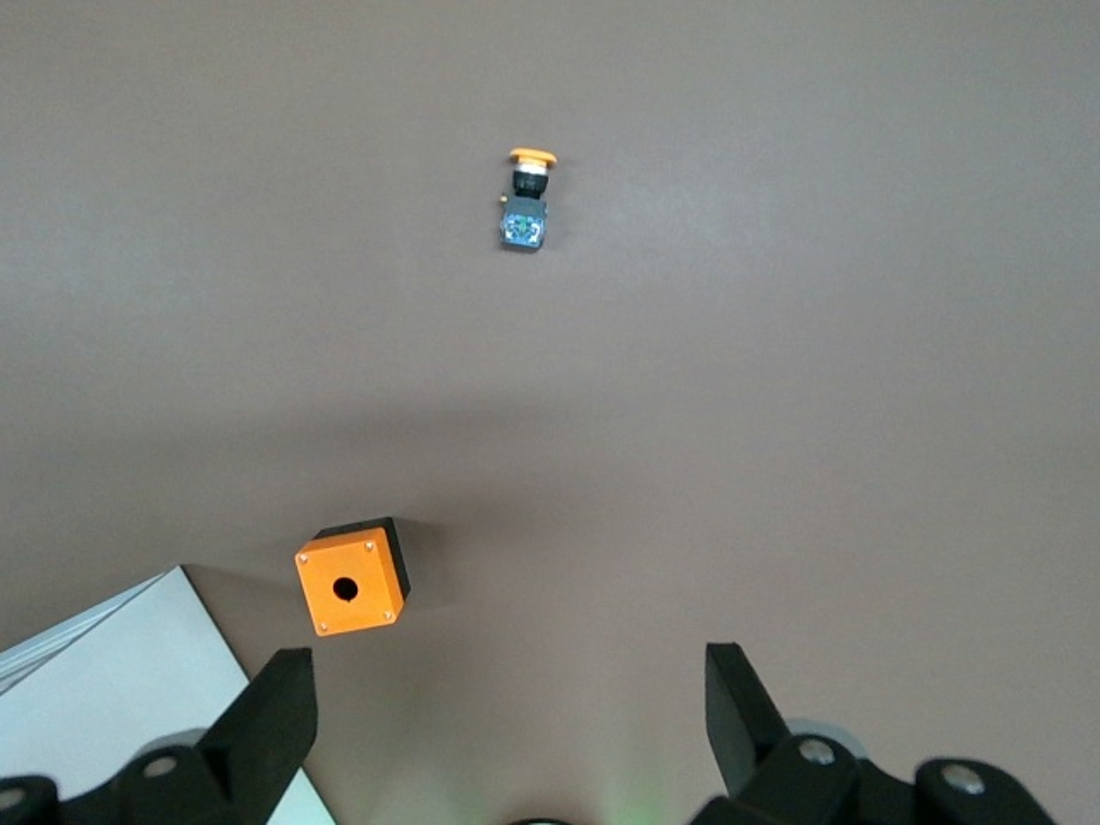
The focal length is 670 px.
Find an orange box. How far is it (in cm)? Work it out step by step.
Position in the image: (353, 574)
Edges: (302, 590), (402, 565)
Size in the image = √((402 - 302)² + (590 - 565)²) = 103 px
Physical size ≈ 8.7 cm
Distance = focal length · physical size / size in the image = 670 · 8.7 / 103 = 56.6 cm
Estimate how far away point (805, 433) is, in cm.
60.8
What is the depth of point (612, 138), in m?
0.562
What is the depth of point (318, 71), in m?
0.554
